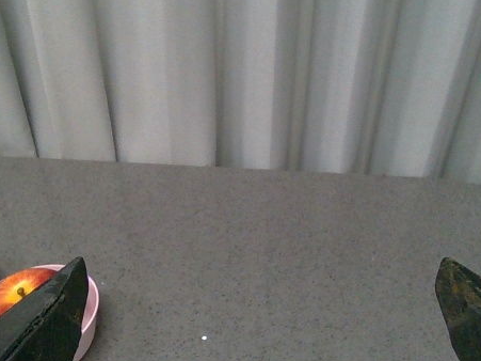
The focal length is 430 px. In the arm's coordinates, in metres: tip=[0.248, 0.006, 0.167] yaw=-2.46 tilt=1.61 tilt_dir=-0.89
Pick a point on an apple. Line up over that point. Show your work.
Apple: pixel (14, 288)
Spot straight below the gripper: below the image
Offset right in the image: about -0.208 m
Offset up in the image: about 0.221 m
Image right, in the arm's axes = (cos(yaw), sin(yaw)) = (cos(-2.46), sin(-2.46)) = (-0.777, -0.630)
Image up, in the arm's axes = (-sin(yaw), cos(yaw)) = (0.630, -0.777)
Move = offset right * image right + offset up * image up = -0.208 * (-0.777, -0.630) + 0.221 * (0.630, -0.777) = (0.301, -0.041) m
Goal = tip + move = (0.248, 0.006) + (0.301, -0.041) = (0.549, -0.035) m
Distance to move = sqrt(0.301^2 + (-0.041)^2) = 0.304 m
Lined up to begin with (within 0.02 m)? 0.304 >= 0.02, so no
